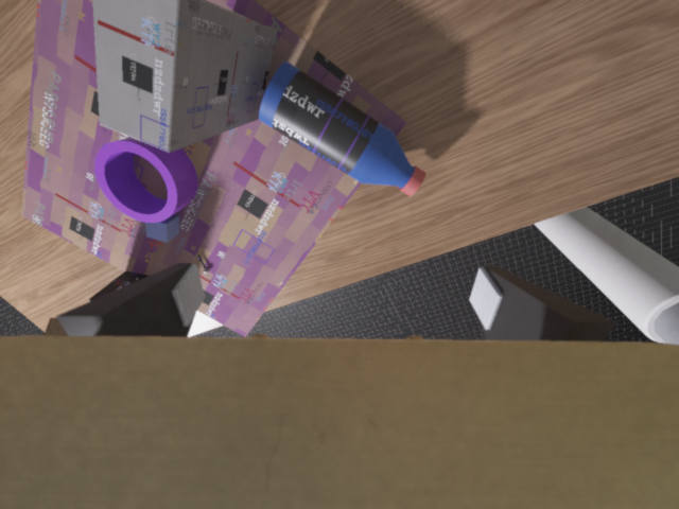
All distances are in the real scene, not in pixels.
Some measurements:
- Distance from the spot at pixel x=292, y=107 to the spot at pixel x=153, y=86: 13 cm
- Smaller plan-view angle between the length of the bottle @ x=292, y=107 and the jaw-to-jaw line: 29 deg
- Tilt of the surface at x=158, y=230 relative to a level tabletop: 0 deg
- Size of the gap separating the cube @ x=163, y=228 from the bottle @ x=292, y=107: 20 cm
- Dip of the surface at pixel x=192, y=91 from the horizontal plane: 90 deg
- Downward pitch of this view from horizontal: 59 deg
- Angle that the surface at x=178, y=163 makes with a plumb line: 0 deg
